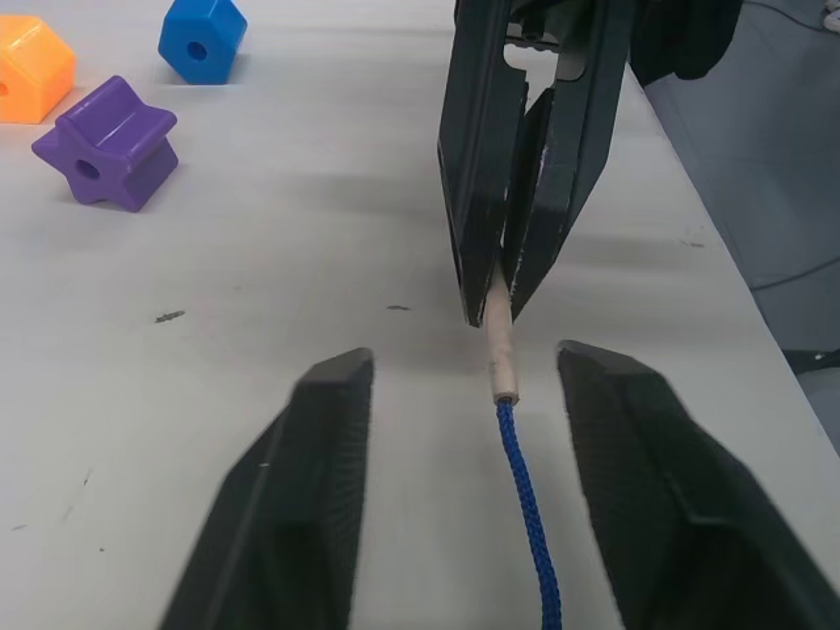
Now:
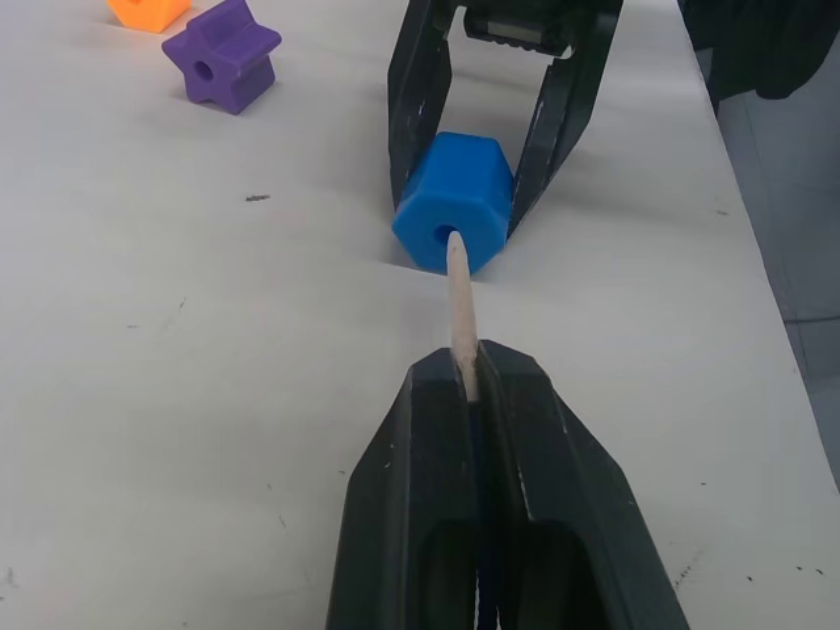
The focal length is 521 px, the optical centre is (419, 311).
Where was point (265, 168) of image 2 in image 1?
[176, 276]
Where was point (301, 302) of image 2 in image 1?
[235, 450]
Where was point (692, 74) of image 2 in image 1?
[630, 88]
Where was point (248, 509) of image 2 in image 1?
out of view
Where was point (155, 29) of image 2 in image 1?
[32, 120]
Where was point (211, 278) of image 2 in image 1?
[121, 436]
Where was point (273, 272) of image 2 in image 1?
[197, 414]
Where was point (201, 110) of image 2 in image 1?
[92, 212]
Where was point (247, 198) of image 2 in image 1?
[157, 319]
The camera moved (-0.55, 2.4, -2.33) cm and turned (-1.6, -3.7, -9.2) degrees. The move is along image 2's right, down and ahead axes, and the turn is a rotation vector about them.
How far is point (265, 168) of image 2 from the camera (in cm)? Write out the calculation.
In image 1: (176, 276)
Lens distortion: small
Corrected for the turn = (176, 276) rotated by (1.6, 3.7, 9.2) degrees = (225, 228)
Disparity in y = 228 − 168 = 60 px
Pixels from centre = 228 − 311 = -83 px
Depth = (focal length × move down − pixels from centre × move ahead) / disparity = (521 × 2.4 − (-83) × (-2.33)) / 60 = (1250.4 − 193.39) / 60 = 1057.01 / 60 = 17.6 cm
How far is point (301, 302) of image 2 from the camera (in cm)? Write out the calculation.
In image 1: (235, 450)
Lens distortion: small
Corrected for the turn = (235, 450) rotated by (1.6, 3.7, 9.2) degrees = (255, 404)
Disparity in y = 404 − 302 = 102 px
Pixels from centre = 404 − 311 = 93 px
Depth = (focal length × move down − pixels from centre × move ahead) / disparity = (521 × 2.4 − 93 × (-2.33)) / 102 = (1250.4 − (-216.69)) / 102 = 1467.09 / 102 = 14.4 cm
